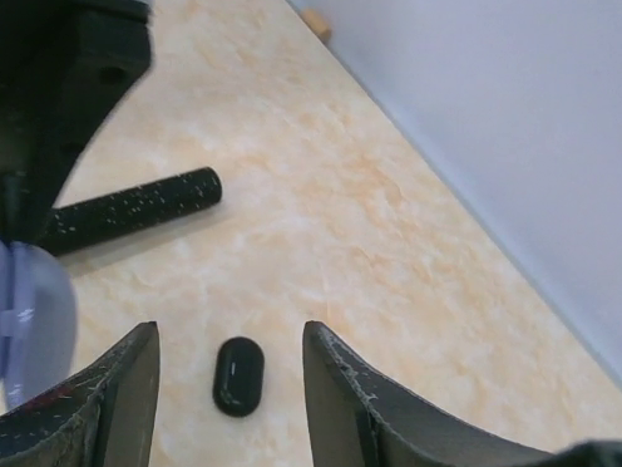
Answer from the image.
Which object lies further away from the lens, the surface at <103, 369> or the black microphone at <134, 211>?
The more distant is the black microphone at <134, 211>.
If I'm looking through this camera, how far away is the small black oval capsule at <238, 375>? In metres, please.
The depth is 0.420 metres.
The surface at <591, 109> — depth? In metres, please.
It's about 0.569 metres away.
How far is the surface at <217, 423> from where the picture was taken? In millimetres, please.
Depth: 414 millimetres.
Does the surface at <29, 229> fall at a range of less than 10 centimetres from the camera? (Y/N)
N.
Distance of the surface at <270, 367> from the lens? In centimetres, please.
45.9 centimetres, roughly.
